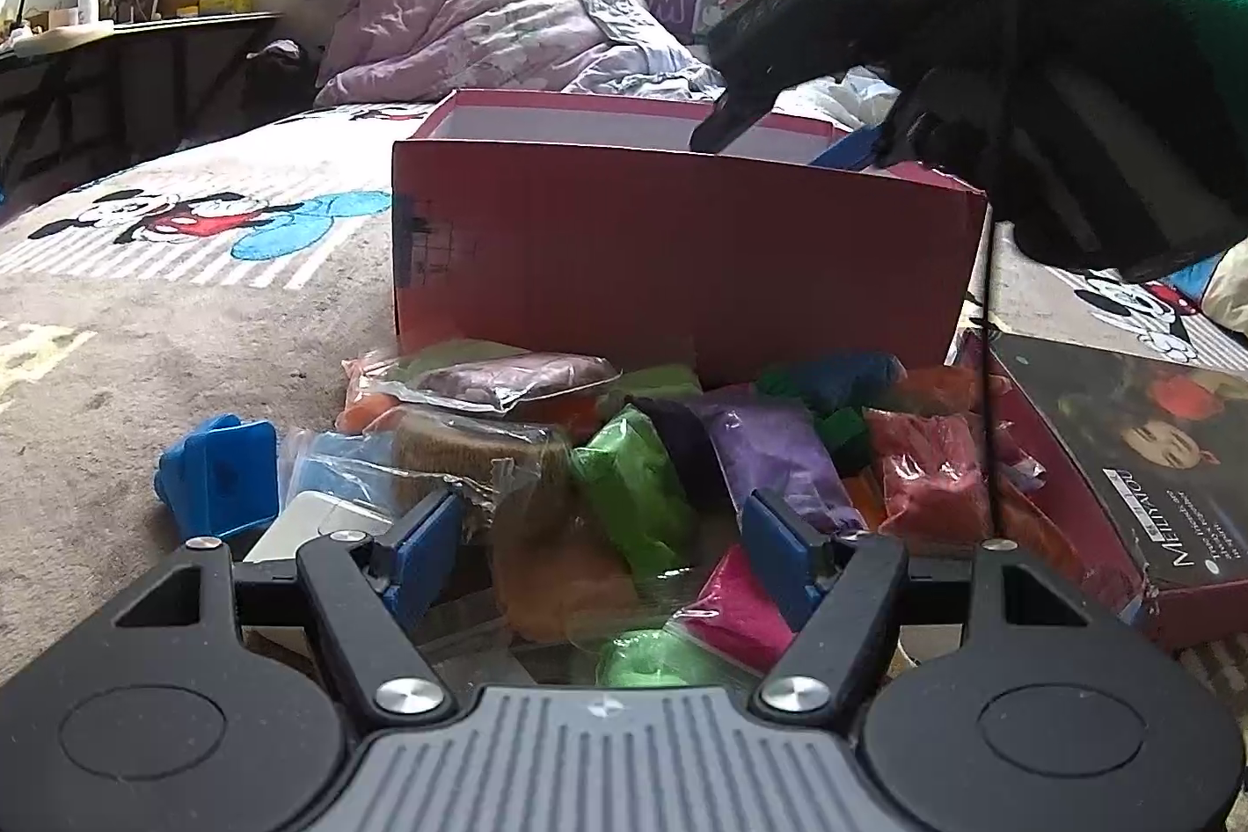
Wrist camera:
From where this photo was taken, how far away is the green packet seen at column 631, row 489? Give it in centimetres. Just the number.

17.8

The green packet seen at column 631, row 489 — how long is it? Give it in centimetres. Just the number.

4.6

